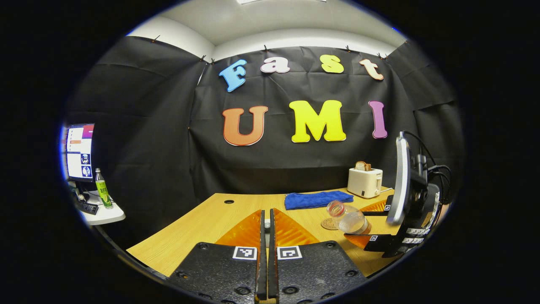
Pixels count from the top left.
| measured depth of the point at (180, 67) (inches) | 27 |
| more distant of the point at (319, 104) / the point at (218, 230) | point at (319, 104) |
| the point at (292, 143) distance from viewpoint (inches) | 31 |
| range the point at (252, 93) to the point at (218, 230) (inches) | 36 |
